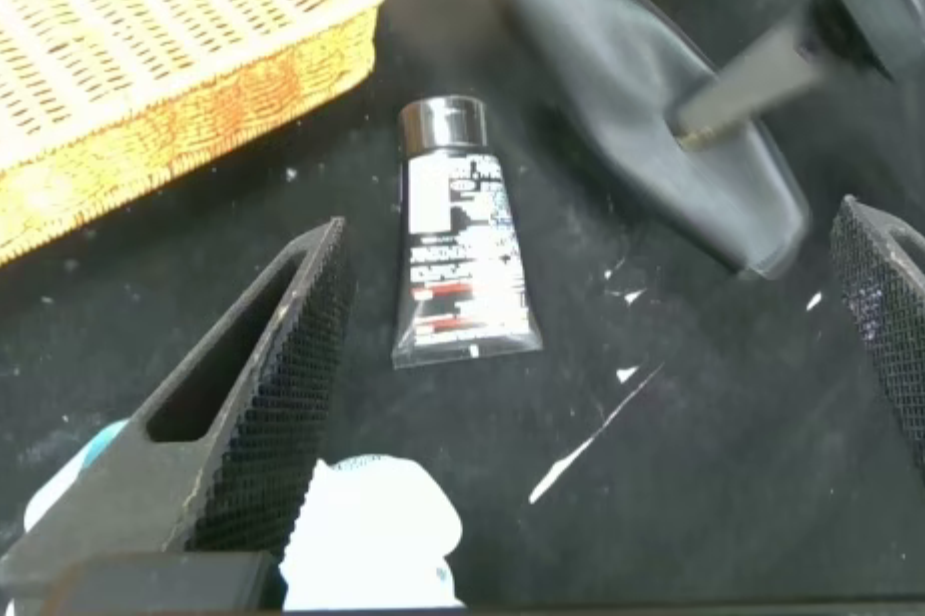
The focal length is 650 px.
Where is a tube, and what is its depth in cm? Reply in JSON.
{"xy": [465, 317], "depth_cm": 31.7}
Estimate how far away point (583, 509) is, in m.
0.309
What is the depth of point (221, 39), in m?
0.340
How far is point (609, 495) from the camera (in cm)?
31.5
